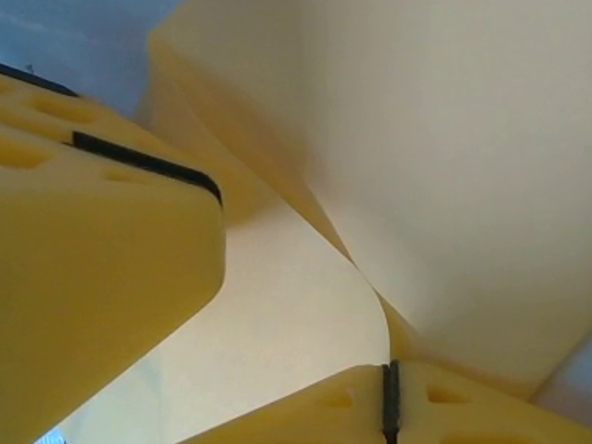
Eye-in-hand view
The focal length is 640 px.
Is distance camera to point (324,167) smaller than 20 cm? Yes.
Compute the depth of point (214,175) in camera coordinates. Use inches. 4.8 in.
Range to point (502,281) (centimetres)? 8.5 cm.
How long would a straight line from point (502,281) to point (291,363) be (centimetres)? 4.3 cm.
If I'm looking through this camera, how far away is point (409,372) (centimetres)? 8.5 cm.
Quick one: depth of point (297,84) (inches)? 4.2 in.
